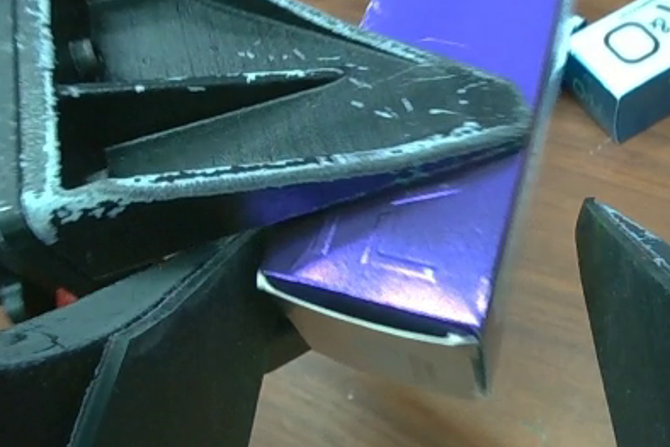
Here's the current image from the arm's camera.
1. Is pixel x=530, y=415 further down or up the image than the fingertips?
down
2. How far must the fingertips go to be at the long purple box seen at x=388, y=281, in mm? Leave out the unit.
39
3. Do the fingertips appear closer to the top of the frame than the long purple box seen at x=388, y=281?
yes
